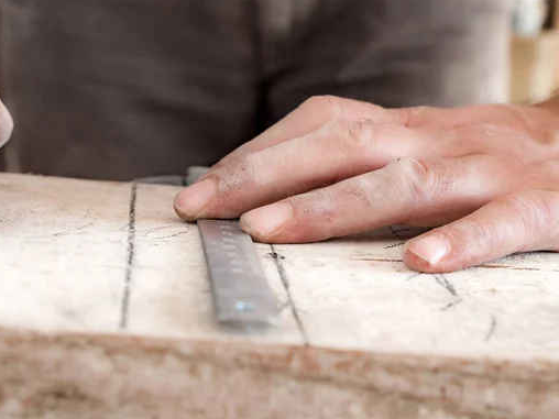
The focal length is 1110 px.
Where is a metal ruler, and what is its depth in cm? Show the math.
Position in the image: (232, 269)
Edges: (188, 168), (261, 328)
Span in pixels = √((261 − 188)² + (328 − 168)²) = 176 px
Real span ≈ 5.8 cm
Depth = focal length × real span ÷ span in pixels = 1110 × 5.8 ÷ 176 = 36.6 cm
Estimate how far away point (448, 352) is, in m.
0.336
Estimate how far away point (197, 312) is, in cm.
34.9
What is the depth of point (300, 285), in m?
0.379
